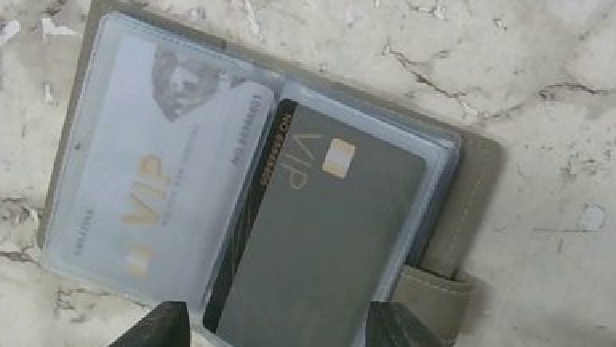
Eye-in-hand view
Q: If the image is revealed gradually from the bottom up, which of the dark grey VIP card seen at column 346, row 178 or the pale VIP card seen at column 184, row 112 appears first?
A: the dark grey VIP card
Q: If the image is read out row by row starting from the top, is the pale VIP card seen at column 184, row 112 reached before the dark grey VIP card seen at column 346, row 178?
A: yes
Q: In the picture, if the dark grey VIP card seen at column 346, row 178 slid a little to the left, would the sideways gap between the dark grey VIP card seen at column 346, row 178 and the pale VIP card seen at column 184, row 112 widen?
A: no
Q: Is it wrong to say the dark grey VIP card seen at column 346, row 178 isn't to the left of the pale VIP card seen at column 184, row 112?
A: no
